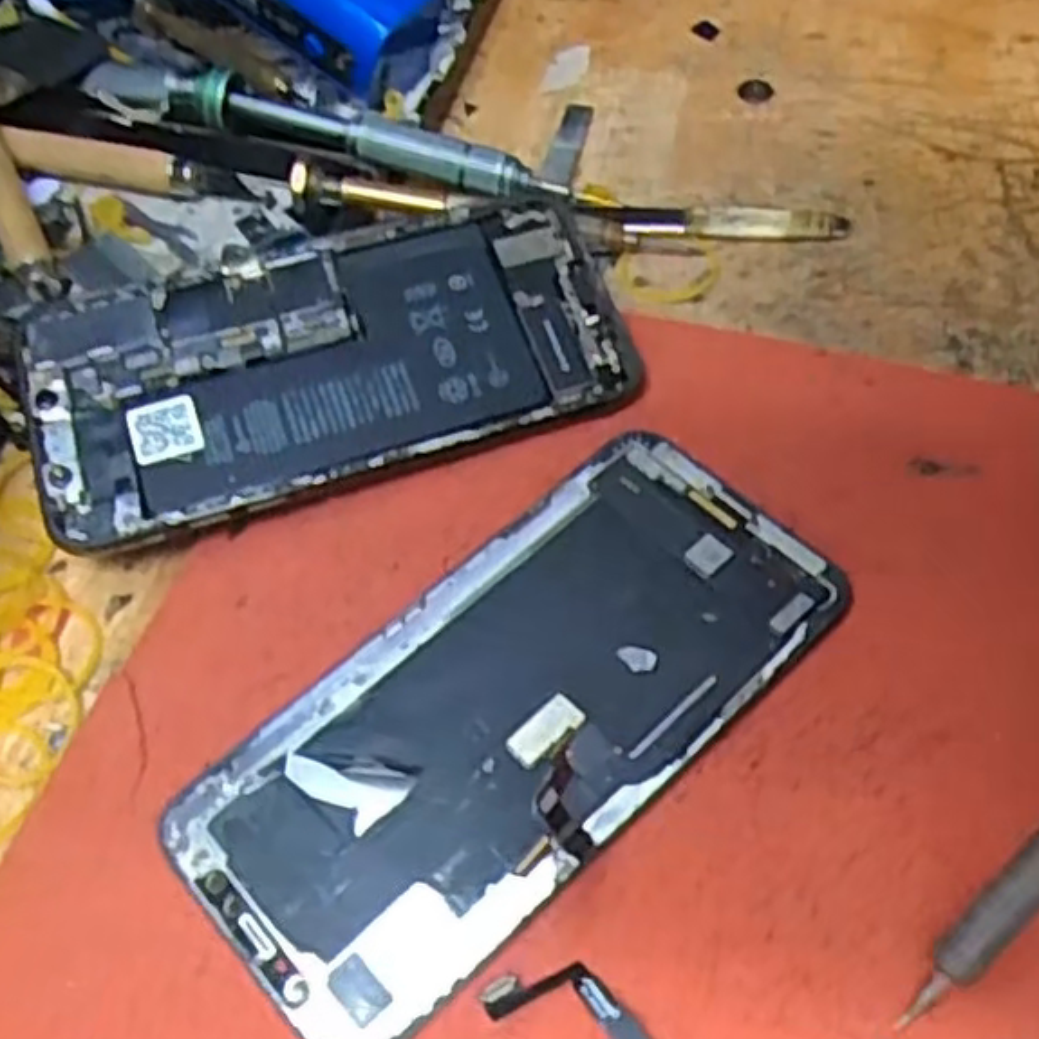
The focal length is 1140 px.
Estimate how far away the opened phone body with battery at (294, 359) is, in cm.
27.7
